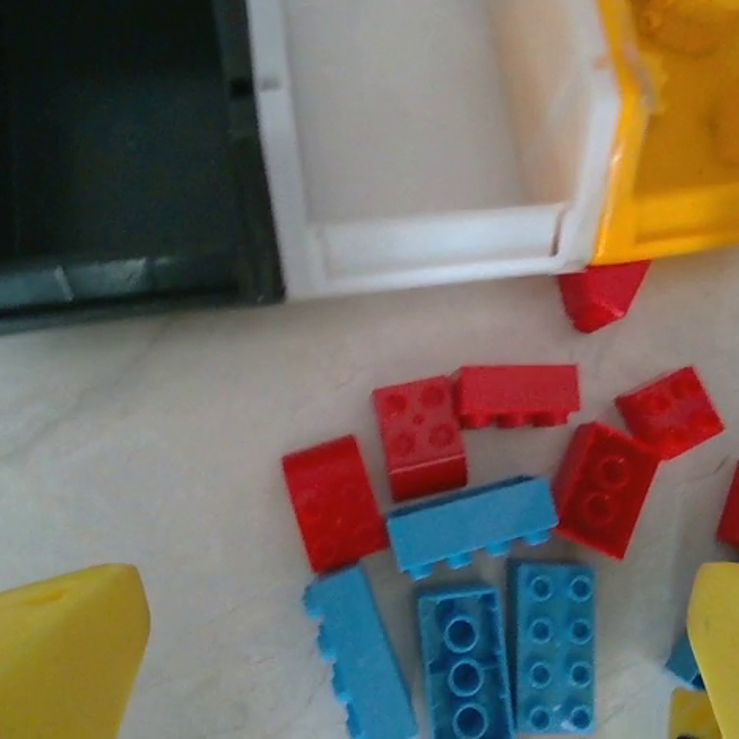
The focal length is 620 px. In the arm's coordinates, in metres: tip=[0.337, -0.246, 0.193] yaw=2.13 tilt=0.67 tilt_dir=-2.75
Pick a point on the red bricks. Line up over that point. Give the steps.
Red bricks: pixel (517, 396)
Where the gripper would land: (365, 534)
Offset right in the image: about 0.058 m
Offset up in the image: about 0.052 m
Image right, in the arm's axes = (cos(yaw), sin(yaw)) = (cos(2.13), sin(2.13)) = (-0.531, 0.848)
Image up, in the arm's axes = (-sin(yaw), cos(yaw)) = (-0.848, -0.531)
Move = offset right * image right + offset up * image up = 0.058 * (-0.531, 0.848) + 0.052 * (-0.848, -0.531) = (-0.075, 0.022) m
New position = tip + move = (0.337, -0.246) + (-0.075, 0.022) = (0.262, -0.224) m
Length of the move = sqrt((-0.075)^2 + 0.022^2) = 0.078 m
Lined up before moving (within 0.02 m)? 0.078 >= 0.02, so no
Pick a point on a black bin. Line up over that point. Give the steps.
Black bin: pixel (76, 141)
Where the gripper would land: (365, 534)
Offset right in the image: about -0.127 m
Offset up in the image: about 0.166 m
Image right, in the arm's axes = (cos(yaw), sin(yaw)) = (cos(2.13), sin(2.13)) = (-0.531, 0.848)
Image up, in the arm's axes = (-sin(yaw), cos(yaw)) = (-0.848, -0.531)
Move = offset right * image right + offset up * image up = -0.127 * (-0.531, 0.848) + 0.166 * (-0.848, -0.531) = (-0.073, -0.196) m
New position = tip + move = (0.337, -0.246) + (-0.073, -0.196) = (0.264, -0.442) m
Length of the move = sqrt((-0.073)^2 + (-0.196)^2) = 0.209 m
Lined up before moving (within 0.02 m)? 0.209 >= 0.02, so no
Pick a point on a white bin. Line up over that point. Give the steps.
White bin: pixel (423, 238)
Where the gripper would land: (365, 534)
Offset right in the image: about 0.018 m
Offset up in the image: about 0.108 m
Image right, in the arm's axes = (cos(yaw), sin(yaw)) = (cos(2.13), sin(2.13)) = (-0.531, 0.848)
Image up, in the arm's axes = (-sin(yaw), cos(yaw)) = (-0.848, -0.531)
Move = offset right * image right + offset up * image up = 0.018 * (-0.531, 0.848) + 0.108 * (-0.848, -0.531) = (-0.101, -0.042) m
New position = tip + move = (0.337, -0.246) + (-0.101, -0.042) = (0.236, -0.288) m
Length of the move = sqrt((-0.101)^2 + (-0.042)^2) = 0.109 m
Lined up before moving (within 0.02 m)? 0.109 >= 0.02, so no
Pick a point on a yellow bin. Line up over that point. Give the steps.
Yellow bin: pixel (738, 204)
Where the gripper would land: (365, 534)
Offset right in the image: about 0.147 m
Offset up in the image: about 0.129 m
Image right, in the arm's axes = (cos(yaw), sin(yaw)) = (cos(2.13), sin(2.13)) = (-0.531, 0.848)
Image up, in the arm's axes = (-sin(yaw), cos(yaw)) = (-0.848, -0.531)
Move = offset right * image right + offset up * image up = 0.147 * (-0.531, 0.848) + 0.129 * (-0.848, -0.531) = (-0.187, 0.056) m
New position = tip + move = (0.337, -0.246) + (-0.187, 0.056) = (0.150, -0.190) m
Length of the move = sqrt((-0.187)^2 + 0.056^2) = 0.195 m
Lined up before moving (within 0.02 m)? 0.195 >= 0.02, so no
